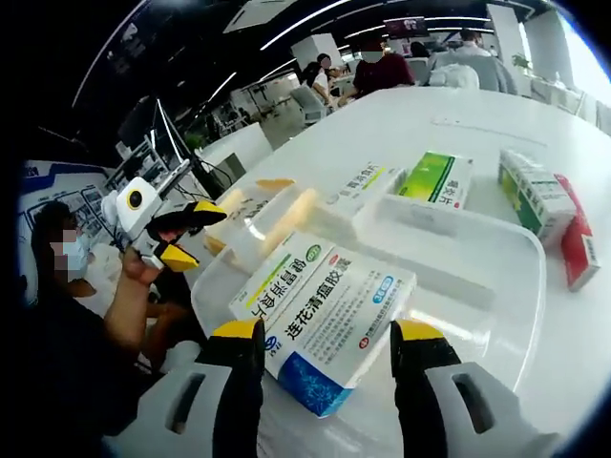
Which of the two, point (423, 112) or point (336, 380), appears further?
point (423, 112)

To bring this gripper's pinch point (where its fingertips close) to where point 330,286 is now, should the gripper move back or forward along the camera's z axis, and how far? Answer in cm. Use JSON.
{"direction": "forward", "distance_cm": 3.2}

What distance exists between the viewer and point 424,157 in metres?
0.243

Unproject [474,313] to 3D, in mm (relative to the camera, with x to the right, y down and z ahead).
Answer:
(123, 67, 125)

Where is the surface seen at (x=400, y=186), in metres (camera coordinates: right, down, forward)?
(0.093, -0.058, 0.240)

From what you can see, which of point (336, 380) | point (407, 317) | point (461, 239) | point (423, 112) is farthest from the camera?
point (423, 112)

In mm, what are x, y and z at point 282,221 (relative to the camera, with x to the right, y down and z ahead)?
(-56, -13, 248)

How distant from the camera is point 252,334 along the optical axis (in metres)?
0.085

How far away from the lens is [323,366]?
0.115 m

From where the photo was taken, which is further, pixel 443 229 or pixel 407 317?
pixel 443 229

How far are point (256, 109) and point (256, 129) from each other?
3.280 metres

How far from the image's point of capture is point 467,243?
0.171m

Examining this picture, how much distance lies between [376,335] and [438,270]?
3.64 inches

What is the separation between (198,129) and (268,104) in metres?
1.892

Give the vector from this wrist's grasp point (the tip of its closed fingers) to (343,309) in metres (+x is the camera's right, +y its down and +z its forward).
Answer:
(0.001, 0.001, 0.014)

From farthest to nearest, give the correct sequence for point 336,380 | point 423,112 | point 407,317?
point 423,112 → point 407,317 → point 336,380

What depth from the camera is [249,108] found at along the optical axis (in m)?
4.085

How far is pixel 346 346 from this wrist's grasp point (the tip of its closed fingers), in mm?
23

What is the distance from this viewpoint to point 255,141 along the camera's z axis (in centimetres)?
182.6

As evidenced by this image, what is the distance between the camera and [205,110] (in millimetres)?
3639

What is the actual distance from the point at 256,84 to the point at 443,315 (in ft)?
18.235

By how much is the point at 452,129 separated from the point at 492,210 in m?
0.268

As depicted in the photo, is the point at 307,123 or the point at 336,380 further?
the point at 307,123

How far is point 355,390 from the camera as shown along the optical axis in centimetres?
12.1

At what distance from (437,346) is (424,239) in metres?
0.146

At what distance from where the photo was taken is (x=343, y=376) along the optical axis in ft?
0.346

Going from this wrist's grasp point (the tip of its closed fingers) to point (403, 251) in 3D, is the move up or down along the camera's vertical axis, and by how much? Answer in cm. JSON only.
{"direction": "up", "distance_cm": 3.6}
